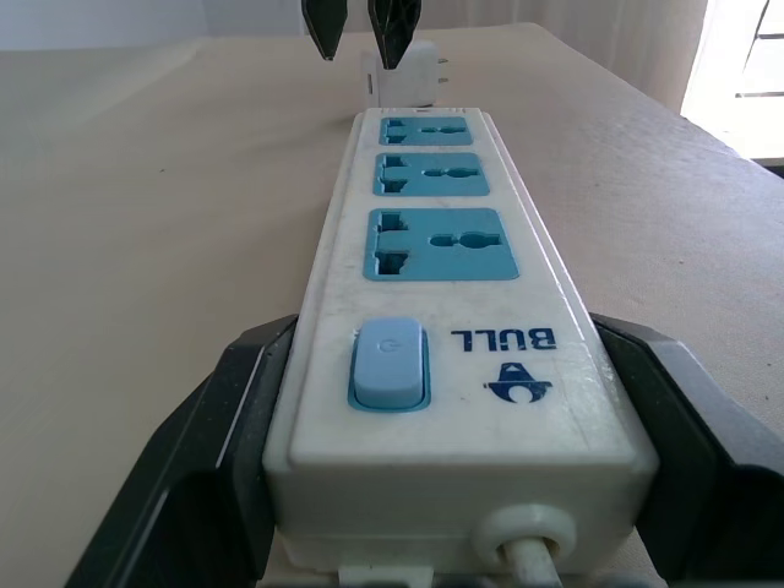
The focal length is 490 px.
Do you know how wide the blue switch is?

About 1.2 cm.

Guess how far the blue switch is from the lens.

About 7.5 cm from the camera.

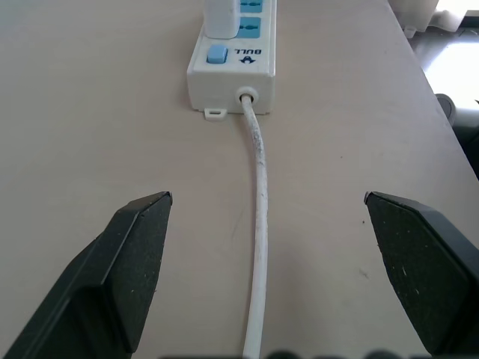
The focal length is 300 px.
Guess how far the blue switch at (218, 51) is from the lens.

About 19.4 cm from the camera.

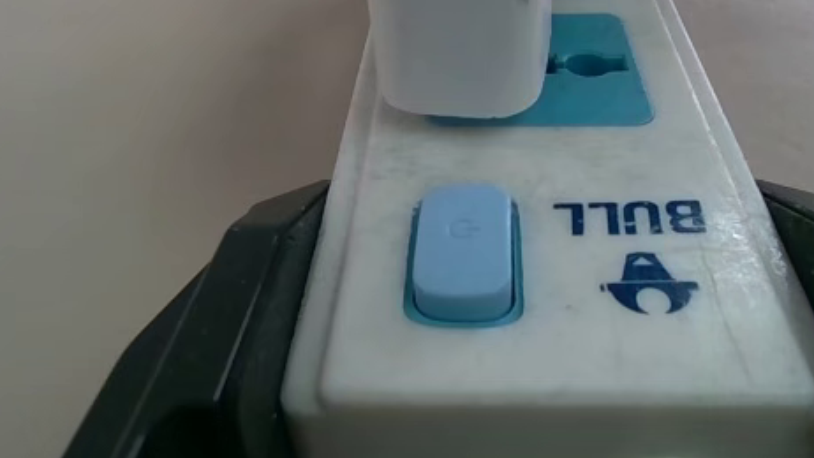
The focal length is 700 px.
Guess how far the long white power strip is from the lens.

About 7.0 cm from the camera.

